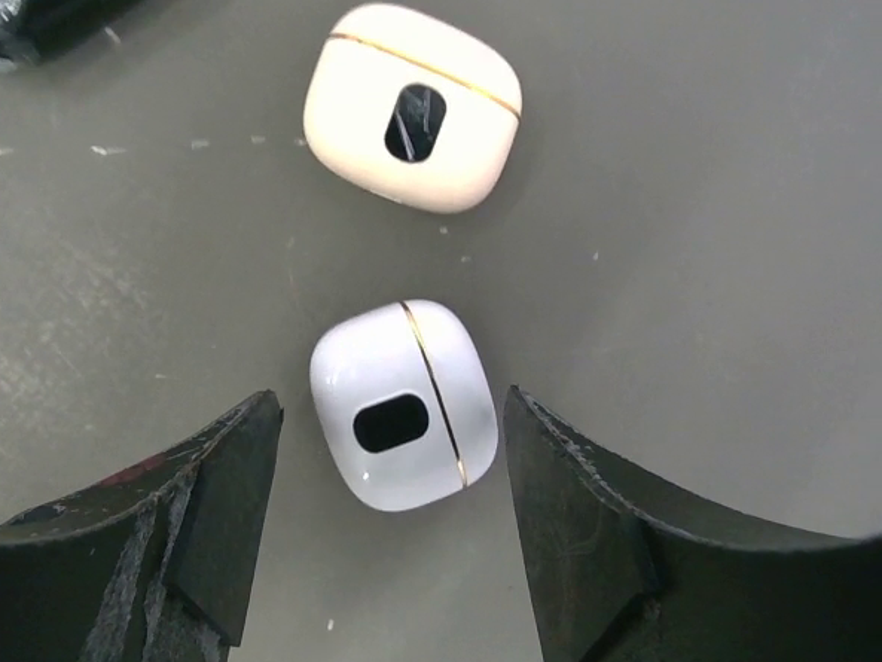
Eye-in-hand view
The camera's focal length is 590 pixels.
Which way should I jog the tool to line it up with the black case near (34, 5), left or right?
Left
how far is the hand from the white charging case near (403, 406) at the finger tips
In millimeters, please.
5 millimeters
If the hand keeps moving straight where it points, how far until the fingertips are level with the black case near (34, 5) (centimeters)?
5.5 centimeters
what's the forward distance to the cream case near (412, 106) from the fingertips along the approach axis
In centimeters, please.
5.0 centimeters
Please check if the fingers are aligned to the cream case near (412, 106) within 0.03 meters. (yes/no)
No
